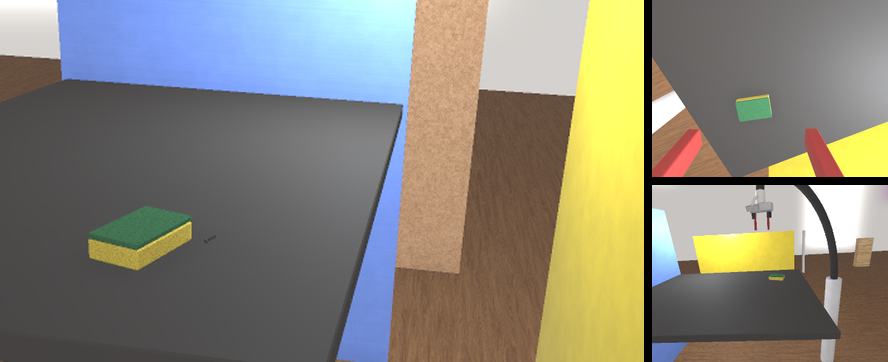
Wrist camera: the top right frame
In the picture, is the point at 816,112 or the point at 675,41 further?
the point at 816,112

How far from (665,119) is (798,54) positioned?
0.491 metres

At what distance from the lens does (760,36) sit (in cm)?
39.1

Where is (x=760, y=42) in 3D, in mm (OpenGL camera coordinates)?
(-26, 122, -396)

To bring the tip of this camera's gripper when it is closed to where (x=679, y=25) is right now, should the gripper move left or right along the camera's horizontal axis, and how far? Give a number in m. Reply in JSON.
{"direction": "left", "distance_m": 0.219}

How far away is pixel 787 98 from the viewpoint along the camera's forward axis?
17.46 inches

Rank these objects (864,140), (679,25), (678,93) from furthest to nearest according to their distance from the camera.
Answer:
(864,140) > (678,93) > (679,25)

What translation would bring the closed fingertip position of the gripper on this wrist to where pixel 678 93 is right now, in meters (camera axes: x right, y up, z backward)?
(-0.254, 0.019, -0.325)

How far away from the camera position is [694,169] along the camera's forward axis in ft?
4.175

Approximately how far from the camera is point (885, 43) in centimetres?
40.5

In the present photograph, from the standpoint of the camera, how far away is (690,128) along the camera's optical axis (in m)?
1.159

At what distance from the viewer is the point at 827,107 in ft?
1.492

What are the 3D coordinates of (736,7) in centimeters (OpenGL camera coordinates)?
(-8.5, 20.2, -37.0)

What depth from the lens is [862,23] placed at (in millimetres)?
388

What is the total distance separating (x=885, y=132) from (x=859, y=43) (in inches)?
28.35

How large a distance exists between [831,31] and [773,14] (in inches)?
6.28

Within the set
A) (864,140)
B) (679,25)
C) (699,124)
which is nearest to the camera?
(679,25)

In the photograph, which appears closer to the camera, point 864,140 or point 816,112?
point 816,112

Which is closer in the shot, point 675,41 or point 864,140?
point 675,41

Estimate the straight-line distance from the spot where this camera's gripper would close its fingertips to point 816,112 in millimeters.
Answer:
389

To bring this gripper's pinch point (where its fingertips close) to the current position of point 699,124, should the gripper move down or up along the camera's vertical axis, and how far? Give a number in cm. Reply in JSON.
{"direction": "down", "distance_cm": 7.9}

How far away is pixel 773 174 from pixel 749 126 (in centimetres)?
61.4

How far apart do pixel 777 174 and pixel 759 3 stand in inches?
35.76

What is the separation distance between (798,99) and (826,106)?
8.9 cm

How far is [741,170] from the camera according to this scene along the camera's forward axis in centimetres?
51.6

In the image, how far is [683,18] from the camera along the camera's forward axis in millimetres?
374

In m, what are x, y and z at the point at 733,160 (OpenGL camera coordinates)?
(-0.123, -0.243, -0.502)
